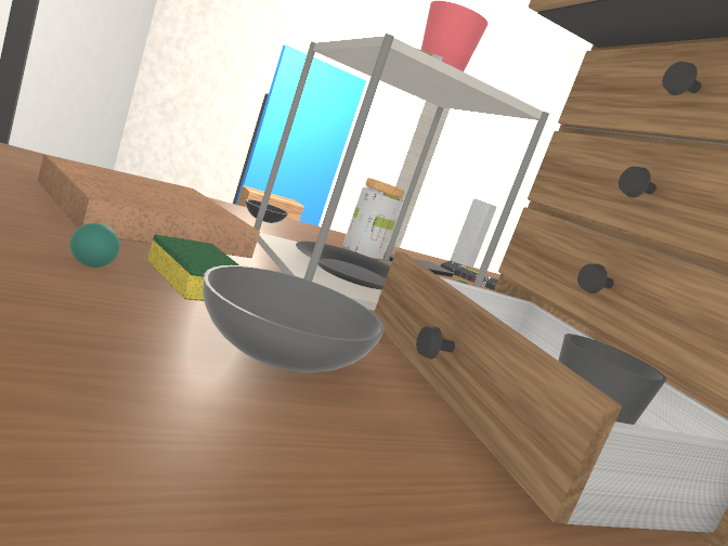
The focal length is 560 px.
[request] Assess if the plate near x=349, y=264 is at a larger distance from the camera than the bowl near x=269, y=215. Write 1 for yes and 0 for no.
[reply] 0
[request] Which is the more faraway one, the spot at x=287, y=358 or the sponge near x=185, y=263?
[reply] The sponge near x=185, y=263
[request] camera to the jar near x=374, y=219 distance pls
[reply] 1003 millimetres
